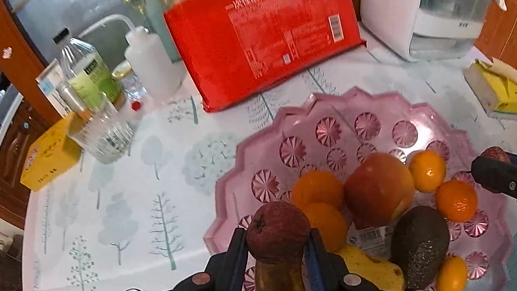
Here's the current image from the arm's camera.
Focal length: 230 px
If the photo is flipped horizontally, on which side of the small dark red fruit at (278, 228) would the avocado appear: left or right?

left

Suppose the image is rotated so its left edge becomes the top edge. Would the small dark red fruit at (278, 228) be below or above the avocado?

above

